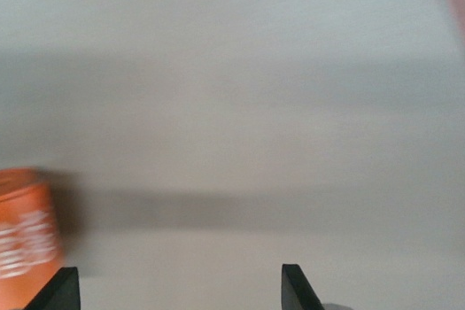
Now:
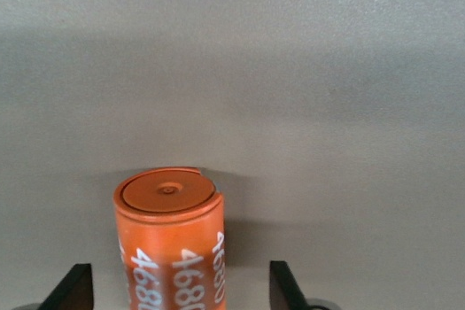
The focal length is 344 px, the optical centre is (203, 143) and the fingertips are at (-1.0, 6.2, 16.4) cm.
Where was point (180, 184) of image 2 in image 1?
[10, 178]
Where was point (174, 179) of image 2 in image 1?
[8, 176]
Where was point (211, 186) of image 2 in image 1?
[34, 178]
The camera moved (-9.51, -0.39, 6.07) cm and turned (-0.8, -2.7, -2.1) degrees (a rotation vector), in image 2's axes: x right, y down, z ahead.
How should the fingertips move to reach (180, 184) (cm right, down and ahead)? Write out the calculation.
Same point in image 1: (10, 178)
Lens distortion: small
Without the rotation = (10, 178) rotated by (0.8, 2.7, 2.1) degrees = (30, 166)
Parallax in x = 30 − 180 = -150 px
Pixels from centre = 30 − 203 = -173 px
Depth = (focal length × move right − pixels from centre × move ahead) ÷ parallax = (344 × (-9.51) − (-173) × 6.07) ÷ (-150) = (-3271.44 − (-1050.11)) ÷ (-150) = -2221.33 ÷ (-150) = 14.8 cm
Right of the camera = (x − centre x) × depth ÷ focal length = (180 − 203) × 14.8 ÷ 344 = -1.0 cm
Down from the camera = (y − centre y) × depth ÷ focal length = (184 − 143) × 14.8 ÷ 344 = 1.8 cm
Offset = (right, down, depth) − fingertips = (-1.0, 1.8, 14.8) − (-1.0, 6.2, 16.4) = (0.0, -4.4, -1.6) cm
Would closing now pinch that exact spot? no
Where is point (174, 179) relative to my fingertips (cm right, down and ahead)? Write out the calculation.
Same point in image 1: (8, 176)
Lens distortion: small
Without the rotation = (8, 176) rotated by (0.8, 2.7, 2.1) degrees = (28, 164)
Parallax in x = 28 − 174 = -146 px
Pixels from centre = 28 − 203 = -175 px
Depth = (focal length × move right − pixels from centre × move ahead) ÷ parallax = (344 × (-9.51) − (-175) × 6.07) ÷ (-146) = (-3271.44 − (-1062.25)) ÷ (-146) = -2209.19 ÷ (-146) = 15.1 cm
Right of the camera = (x − centre x) × depth ÷ focal length = (174 − 203) × 15.1 ÷ 344 = -1.3 cm
Down from the camera = (y − centre y) × depth ÷ focal length = (179 − 143) × 15.1 ÷ 344 = 1.6 cm
Offset = (right, down, depth) − fingertips = (-1.3, 1.6, 15.1) − (-1.0, 6.2, 16.4) = (-0.3, -4.6, -1.3) cm
Would closing now pinch that exact spot? no
